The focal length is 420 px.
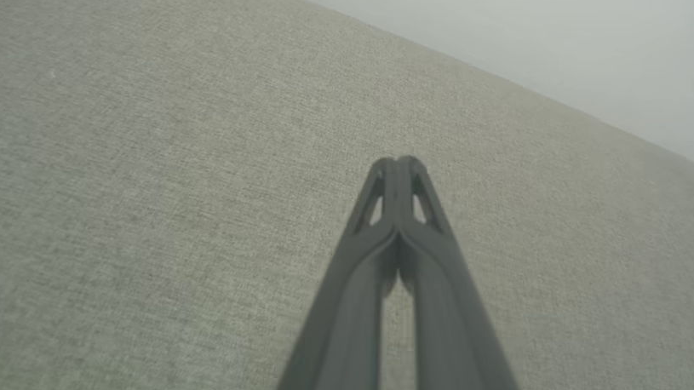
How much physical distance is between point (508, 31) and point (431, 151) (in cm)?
40.3

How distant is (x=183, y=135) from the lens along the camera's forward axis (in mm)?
243

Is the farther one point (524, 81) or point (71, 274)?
point (524, 81)

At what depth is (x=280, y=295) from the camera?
201mm

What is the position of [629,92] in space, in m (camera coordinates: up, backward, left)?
(0.167, -0.618, -0.469)

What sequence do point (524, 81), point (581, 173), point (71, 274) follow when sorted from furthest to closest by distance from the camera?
point (524, 81)
point (581, 173)
point (71, 274)

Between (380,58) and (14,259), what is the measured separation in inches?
11.71

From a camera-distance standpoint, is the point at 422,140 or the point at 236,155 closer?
the point at 236,155

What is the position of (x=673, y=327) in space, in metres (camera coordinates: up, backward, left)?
(-0.090, -0.255, -0.214)

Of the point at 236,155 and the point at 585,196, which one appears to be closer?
the point at 236,155

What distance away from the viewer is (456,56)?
24.53 inches

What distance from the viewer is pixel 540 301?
239 millimetres

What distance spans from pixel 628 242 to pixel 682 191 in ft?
0.544

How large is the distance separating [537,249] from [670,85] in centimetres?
56.8

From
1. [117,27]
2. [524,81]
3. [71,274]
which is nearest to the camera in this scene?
[71,274]

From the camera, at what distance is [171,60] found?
11.16 inches

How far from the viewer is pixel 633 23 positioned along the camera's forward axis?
0.539 metres

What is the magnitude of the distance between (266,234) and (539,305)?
0.157 meters

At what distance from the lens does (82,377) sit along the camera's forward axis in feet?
0.543

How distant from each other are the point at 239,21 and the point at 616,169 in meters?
0.369

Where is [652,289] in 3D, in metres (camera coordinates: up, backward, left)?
(-0.068, -0.270, -0.212)

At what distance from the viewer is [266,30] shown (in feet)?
1.159

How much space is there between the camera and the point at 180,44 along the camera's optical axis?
29.9 cm
